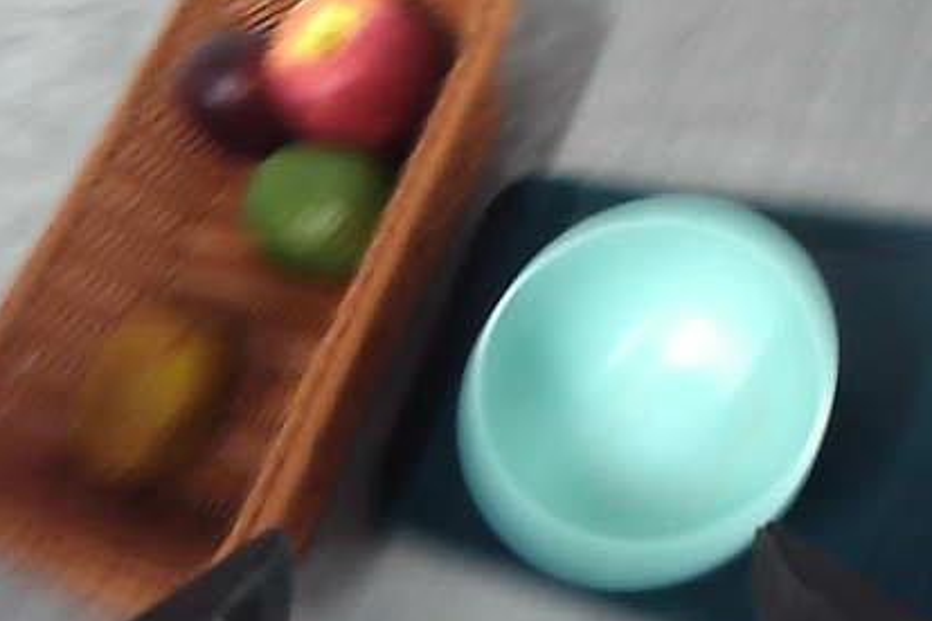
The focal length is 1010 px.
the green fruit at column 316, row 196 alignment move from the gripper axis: Left: 3.3 in / down: 1.3 in.
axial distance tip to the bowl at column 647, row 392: 9.4 in.
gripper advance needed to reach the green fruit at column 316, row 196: 11.9 in.
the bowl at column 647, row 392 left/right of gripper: Right.
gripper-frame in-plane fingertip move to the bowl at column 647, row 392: Right: 1.9 in / down: 3.6 in.
